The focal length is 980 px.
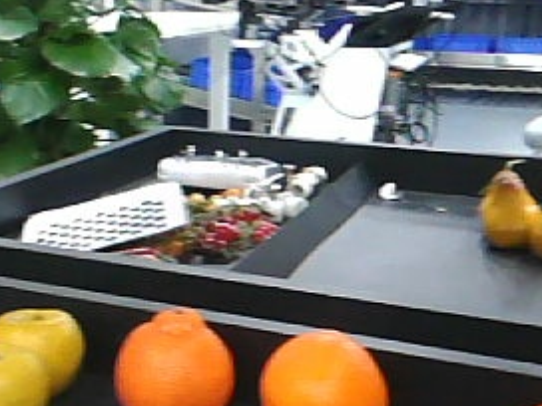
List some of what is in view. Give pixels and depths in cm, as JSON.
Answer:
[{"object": "potted plant", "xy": [30, 12], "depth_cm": 241.7}]

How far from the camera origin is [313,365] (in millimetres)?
702

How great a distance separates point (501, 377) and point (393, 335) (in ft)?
0.492

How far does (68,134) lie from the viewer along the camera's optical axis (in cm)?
246.9

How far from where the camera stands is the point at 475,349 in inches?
33.07

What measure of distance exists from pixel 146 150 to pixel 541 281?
709 millimetres

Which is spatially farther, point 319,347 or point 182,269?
point 182,269

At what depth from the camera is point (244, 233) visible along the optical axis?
123.2 centimetres

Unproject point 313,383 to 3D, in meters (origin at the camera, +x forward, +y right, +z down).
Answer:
(0.692, 0.031, 0.127)

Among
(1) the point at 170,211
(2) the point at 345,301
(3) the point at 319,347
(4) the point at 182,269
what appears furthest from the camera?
(1) the point at 170,211

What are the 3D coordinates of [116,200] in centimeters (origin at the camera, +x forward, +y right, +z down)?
(130.6, -20.3, -0.4)

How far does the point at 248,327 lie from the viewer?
2.623 ft

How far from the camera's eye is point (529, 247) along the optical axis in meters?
1.255

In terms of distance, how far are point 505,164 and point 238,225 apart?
0.458 metres

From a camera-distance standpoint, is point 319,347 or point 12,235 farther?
point 12,235

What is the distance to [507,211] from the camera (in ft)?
4.073

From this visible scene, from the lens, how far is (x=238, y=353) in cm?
80.5

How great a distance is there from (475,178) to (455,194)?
0.038m
